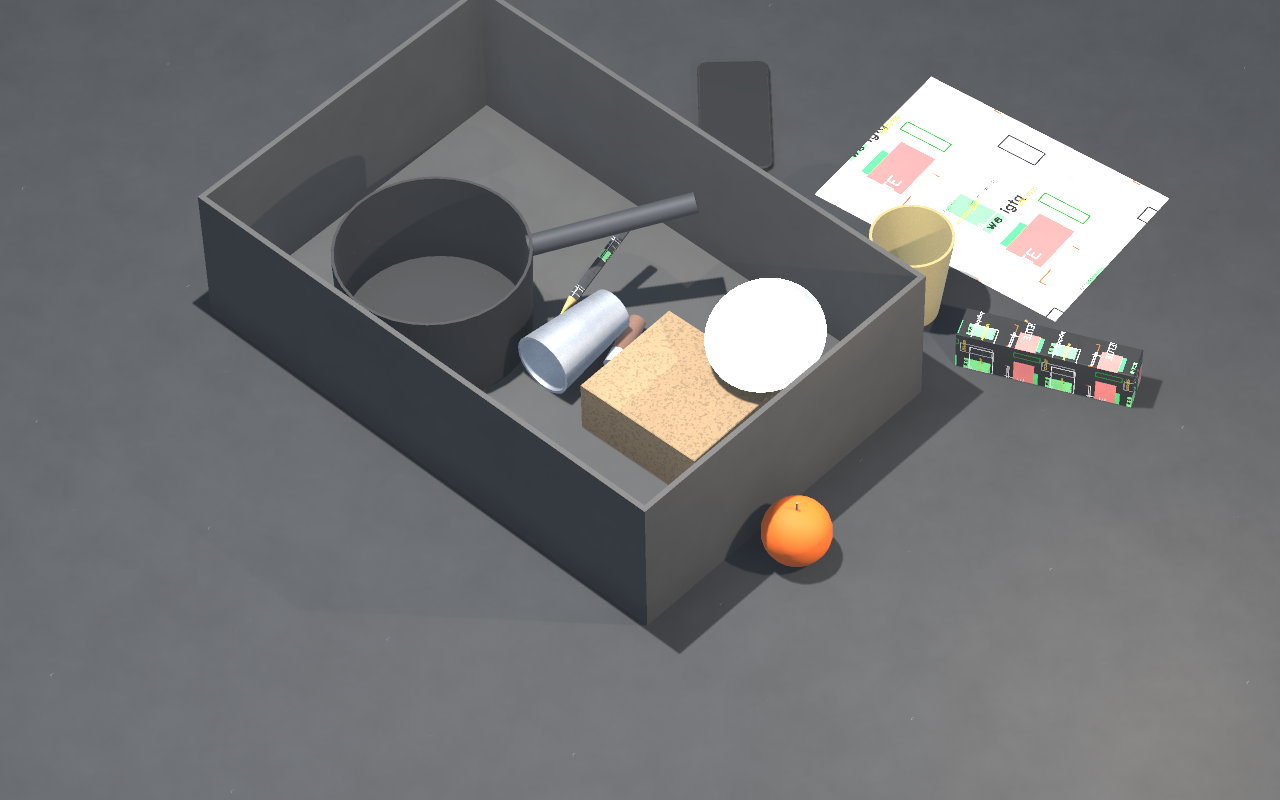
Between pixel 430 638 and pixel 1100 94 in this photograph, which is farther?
pixel 1100 94

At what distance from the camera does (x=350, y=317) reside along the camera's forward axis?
16.083 feet

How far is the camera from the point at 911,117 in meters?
5.276

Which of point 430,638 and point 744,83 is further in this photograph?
point 744,83

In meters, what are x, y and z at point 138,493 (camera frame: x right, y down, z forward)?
(-0.491, 0.091, 4.956)

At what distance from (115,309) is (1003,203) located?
91.3cm

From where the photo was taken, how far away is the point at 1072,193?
5.202 m

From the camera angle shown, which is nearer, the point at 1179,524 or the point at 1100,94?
the point at 1179,524

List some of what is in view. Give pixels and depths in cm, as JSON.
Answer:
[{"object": "pot", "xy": [461, 266], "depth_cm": 513.8}, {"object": "phone", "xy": [737, 107], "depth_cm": 527.8}]

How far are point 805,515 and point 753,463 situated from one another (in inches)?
2.84

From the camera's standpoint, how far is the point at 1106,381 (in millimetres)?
4993

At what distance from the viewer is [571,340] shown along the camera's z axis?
4.995 meters

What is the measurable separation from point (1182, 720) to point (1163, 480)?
29.4 cm

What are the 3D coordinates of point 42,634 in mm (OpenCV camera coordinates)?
(-571, 224, 4842)

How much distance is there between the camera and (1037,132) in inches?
207.06

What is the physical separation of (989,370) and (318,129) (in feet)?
2.339

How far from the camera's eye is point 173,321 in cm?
510.4

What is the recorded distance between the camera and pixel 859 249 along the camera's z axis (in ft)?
16.223
